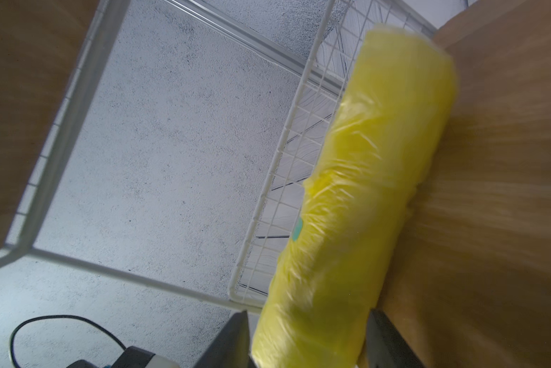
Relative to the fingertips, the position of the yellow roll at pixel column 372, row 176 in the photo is higher.
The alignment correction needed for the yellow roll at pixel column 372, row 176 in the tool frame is 0.025 m to the right and 0.045 m up.
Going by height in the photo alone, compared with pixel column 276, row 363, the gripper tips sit higher.
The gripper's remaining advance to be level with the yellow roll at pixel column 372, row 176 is 0.027 m.
